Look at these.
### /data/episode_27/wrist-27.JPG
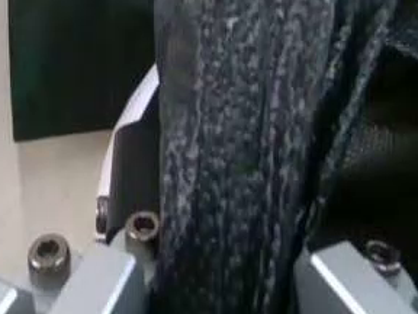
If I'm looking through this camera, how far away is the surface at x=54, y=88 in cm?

Roughly 36.7 cm

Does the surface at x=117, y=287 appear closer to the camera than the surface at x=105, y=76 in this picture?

Yes

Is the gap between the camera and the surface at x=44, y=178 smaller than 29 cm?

No

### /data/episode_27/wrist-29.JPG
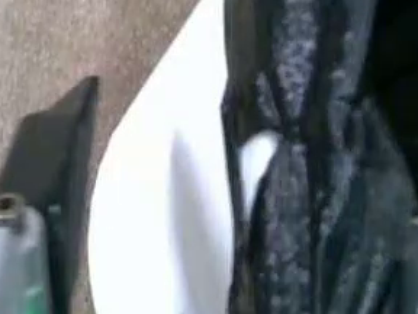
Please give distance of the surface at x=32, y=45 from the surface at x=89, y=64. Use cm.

Roughly 4.3 cm

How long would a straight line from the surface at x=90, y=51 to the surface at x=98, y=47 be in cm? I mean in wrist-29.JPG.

Roughly 0.6 cm

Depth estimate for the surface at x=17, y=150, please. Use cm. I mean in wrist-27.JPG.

Roughly 41.1 cm

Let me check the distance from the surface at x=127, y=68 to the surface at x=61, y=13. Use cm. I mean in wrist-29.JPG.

Roughly 5.9 cm

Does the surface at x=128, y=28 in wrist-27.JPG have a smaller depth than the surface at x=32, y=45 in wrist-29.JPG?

No

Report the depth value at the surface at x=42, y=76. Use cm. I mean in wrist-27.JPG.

Roughly 35.8 cm

